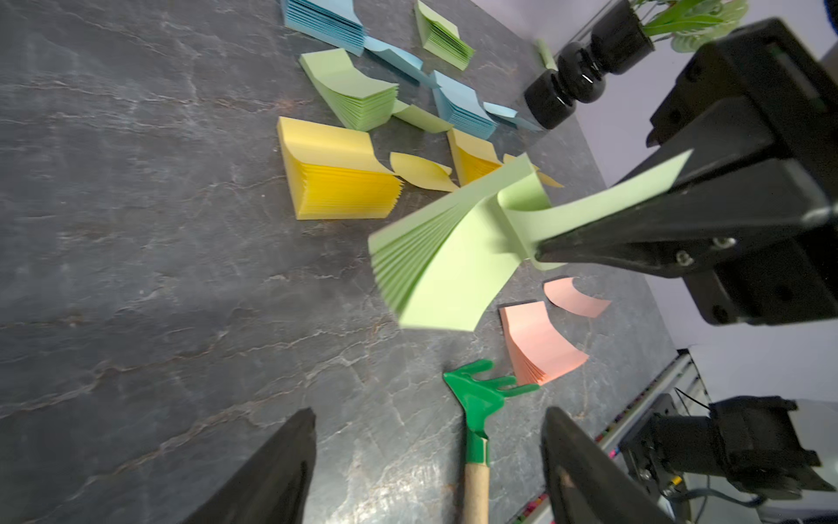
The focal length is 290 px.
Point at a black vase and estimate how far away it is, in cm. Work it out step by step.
Position in the image: (621, 44)
Edge pixels: (568, 44), (604, 88)
Apparent span = sqrt((604 - 568)^2 + (88 - 44)^2) = 57 px
Real span ≈ 9.3 cm
Depth = focal length * real span / apparent span = 290 * 9.3 / 57 = 47.3 cm
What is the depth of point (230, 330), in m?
0.17
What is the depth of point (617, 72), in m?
0.48
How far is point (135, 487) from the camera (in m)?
0.13
